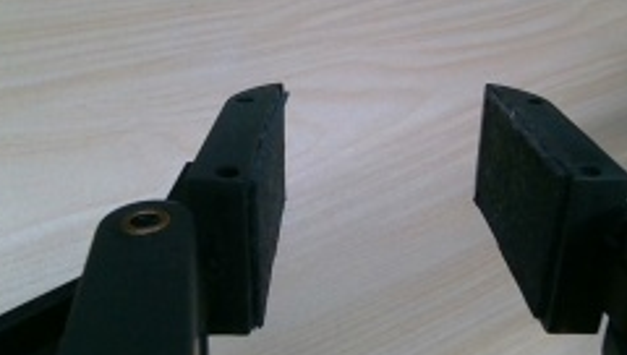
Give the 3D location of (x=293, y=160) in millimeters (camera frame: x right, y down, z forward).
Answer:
(-8, -7, 233)

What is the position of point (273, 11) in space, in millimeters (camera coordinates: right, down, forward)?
(-19, -81, 271)

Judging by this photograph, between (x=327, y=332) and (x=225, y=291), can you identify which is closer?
(x=225, y=291)

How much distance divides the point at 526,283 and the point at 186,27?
8.16 inches

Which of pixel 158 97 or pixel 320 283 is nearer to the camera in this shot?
pixel 320 283

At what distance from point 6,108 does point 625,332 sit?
0.723 feet

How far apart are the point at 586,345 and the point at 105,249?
0.205 meters

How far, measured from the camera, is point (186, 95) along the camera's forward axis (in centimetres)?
23.9

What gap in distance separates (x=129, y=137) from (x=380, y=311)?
11.7 centimetres

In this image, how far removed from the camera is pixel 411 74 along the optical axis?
268 millimetres

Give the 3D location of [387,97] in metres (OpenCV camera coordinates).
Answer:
(0.035, -0.037, 0.259)

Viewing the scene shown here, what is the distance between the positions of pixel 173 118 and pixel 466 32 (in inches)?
6.22

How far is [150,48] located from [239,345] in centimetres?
13.2

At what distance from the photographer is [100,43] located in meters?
0.243

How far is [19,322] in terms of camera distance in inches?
2.79

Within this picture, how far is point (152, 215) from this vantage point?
7.8 centimetres

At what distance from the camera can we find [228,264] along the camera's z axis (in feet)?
0.278

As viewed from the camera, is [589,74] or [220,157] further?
[589,74]

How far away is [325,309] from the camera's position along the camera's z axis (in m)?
0.206

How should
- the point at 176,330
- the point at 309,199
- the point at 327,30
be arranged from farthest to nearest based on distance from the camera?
the point at 327,30 → the point at 309,199 → the point at 176,330

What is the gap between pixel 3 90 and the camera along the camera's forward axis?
0.737ft

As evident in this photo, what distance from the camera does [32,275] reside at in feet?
0.637

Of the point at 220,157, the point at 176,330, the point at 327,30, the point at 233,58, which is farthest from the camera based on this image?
the point at 327,30
